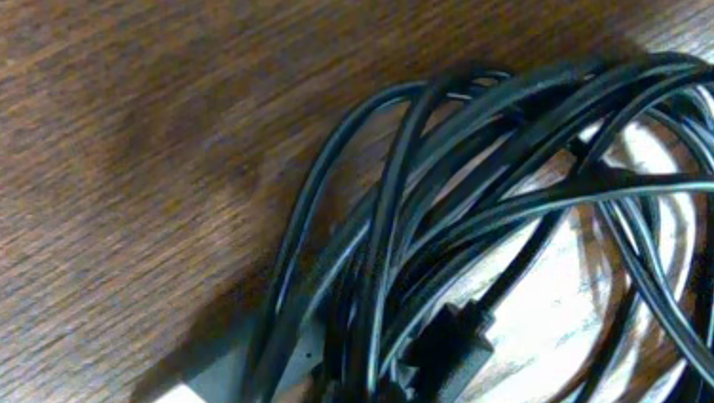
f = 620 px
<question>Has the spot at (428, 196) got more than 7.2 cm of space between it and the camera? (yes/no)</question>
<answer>yes</answer>
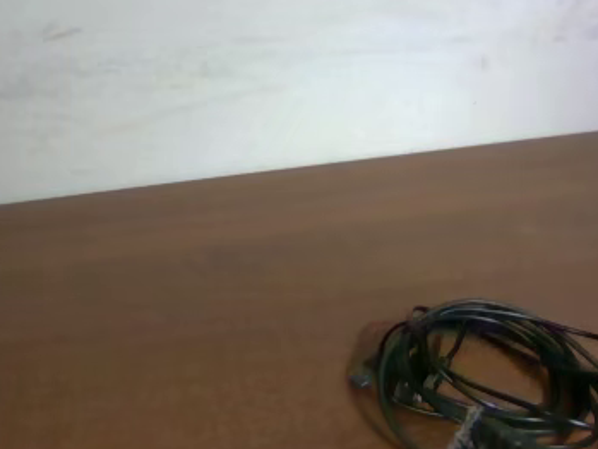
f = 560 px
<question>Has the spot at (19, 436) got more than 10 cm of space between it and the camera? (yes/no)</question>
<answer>yes</answer>
